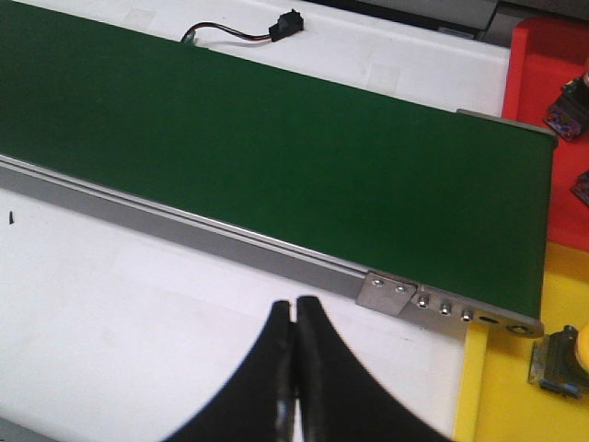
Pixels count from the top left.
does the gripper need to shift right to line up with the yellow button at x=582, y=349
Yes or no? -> Yes.
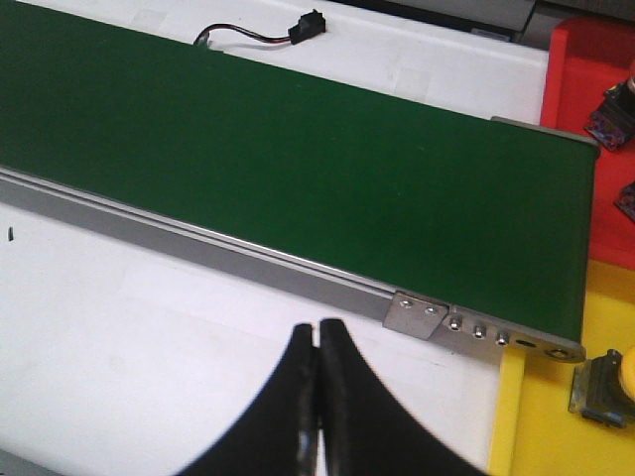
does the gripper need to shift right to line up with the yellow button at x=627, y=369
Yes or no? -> Yes.
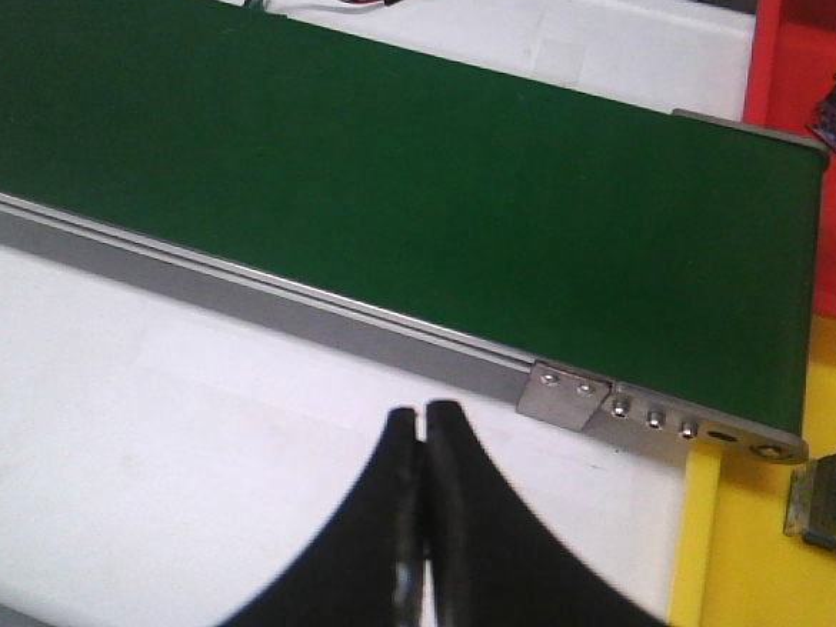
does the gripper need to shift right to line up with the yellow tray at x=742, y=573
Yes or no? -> Yes.
